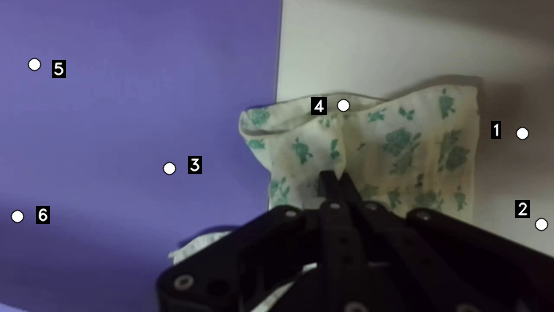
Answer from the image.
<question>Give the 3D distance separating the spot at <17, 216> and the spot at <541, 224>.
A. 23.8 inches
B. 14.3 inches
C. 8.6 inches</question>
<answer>B. 14.3 inches</answer>
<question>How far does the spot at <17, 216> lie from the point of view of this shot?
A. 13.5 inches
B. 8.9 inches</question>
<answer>B. 8.9 inches</answer>
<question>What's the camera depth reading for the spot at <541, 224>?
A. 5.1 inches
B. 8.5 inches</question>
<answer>B. 8.5 inches</answer>
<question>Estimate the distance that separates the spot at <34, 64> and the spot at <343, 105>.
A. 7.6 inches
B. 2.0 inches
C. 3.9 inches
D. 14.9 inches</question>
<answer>A. 7.6 inches</answer>
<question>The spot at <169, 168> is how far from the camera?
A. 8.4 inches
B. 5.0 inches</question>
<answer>A. 8.4 inches</answer>
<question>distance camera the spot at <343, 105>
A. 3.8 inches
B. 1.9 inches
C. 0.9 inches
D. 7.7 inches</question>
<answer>D. 7.7 inches</answer>
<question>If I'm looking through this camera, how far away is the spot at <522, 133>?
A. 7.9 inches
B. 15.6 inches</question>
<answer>A. 7.9 inches</answer>
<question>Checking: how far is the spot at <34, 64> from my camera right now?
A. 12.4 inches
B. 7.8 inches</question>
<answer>B. 7.8 inches</answer>
